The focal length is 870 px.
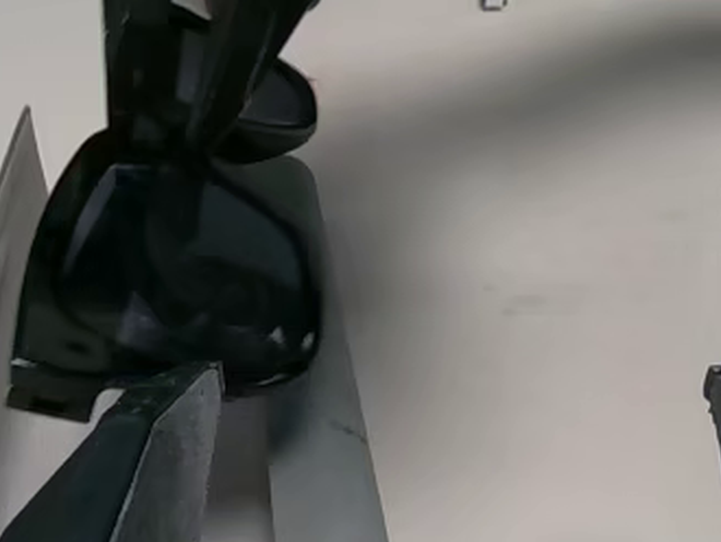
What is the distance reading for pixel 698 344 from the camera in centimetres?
21.9

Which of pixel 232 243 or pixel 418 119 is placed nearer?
pixel 232 243

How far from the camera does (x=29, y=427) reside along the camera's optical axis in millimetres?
205

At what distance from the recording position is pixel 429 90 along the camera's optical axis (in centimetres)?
35.0

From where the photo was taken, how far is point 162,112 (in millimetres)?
170

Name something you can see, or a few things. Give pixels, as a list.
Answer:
- open grey glasses case (239,529)

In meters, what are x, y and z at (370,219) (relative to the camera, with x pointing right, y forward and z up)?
(0.003, 0.282, 0.016)

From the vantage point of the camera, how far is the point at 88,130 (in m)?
0.356

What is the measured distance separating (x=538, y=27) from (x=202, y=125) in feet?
0.853

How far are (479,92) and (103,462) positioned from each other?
0.924 ft

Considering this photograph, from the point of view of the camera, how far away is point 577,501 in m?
0.186

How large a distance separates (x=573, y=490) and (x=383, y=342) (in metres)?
0.069

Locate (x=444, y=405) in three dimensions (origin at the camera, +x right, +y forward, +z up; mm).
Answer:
(21, 213, -34)

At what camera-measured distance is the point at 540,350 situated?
0.736 ft

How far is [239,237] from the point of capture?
166 mm

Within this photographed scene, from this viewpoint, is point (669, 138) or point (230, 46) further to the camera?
point (669, 138)

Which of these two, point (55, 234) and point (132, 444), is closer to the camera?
point (132, 444)

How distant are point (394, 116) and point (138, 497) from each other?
26.5cm
